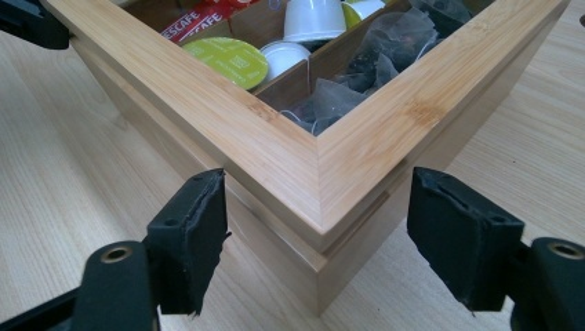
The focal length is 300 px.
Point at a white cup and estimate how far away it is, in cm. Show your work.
Position in the image: (313, 17)
Endpoints: (284, 21), (344, 21)
Span in the image = 344 - 284 = 60 px
Real span: about 4.1 cm
Depth = focal length * real span / span in the image = 300 * 4.1 / 60 = 20.5 cm
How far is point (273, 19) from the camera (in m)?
0.21
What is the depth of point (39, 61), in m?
0.31
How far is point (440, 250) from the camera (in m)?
0.08
